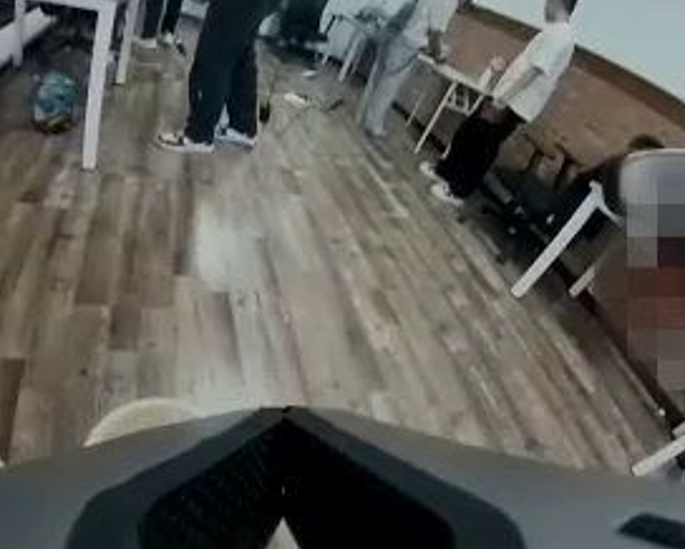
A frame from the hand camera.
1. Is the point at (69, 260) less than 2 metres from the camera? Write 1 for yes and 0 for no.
1
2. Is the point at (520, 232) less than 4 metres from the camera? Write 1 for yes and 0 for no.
1
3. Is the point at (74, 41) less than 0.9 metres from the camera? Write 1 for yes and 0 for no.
0
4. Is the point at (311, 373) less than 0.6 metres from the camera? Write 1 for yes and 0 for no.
0
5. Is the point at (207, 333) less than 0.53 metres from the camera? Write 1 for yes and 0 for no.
0
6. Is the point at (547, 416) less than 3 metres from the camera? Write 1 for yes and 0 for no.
1
